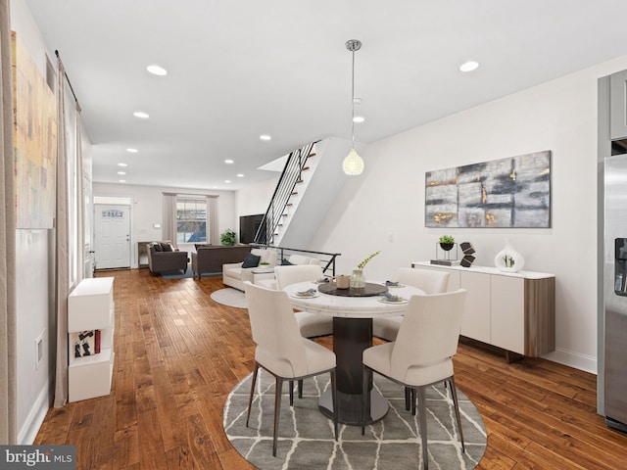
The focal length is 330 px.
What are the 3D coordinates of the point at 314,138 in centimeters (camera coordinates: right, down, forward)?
(2, -154, 521)

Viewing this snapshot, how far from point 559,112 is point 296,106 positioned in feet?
8.77

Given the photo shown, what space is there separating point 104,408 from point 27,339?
74 centimetres

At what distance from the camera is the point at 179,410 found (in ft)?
7.55

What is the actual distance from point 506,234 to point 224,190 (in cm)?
1010

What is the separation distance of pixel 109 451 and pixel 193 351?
60.8 inches

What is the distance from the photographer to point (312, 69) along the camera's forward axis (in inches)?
116

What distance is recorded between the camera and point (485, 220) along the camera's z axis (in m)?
3.69

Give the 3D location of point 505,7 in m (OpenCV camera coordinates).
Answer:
(1.24, -1.48, 2.12)

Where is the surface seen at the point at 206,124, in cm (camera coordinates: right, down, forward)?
(-149, -154, 455)

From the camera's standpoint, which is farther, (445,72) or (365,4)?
(445,72)

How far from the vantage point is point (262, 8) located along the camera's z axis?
214cm

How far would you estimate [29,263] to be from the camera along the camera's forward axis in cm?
202

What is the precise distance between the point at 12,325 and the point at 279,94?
3.09 meters

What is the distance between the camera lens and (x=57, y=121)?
8.16 feet

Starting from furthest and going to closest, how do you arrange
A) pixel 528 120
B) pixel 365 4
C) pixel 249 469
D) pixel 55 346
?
pixel 528 120 → pixel 55 346 → pixel 365 4 → pixel 249 469

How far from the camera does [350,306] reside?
1879 mm

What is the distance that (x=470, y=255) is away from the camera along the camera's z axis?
3.64m

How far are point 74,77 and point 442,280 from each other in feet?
12.7

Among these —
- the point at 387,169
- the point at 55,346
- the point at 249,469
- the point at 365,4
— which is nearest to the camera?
the point at 249,469

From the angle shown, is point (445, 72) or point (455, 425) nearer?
point (455, 425)

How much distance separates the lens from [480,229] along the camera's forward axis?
376 cm

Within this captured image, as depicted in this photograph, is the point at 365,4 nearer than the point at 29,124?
No
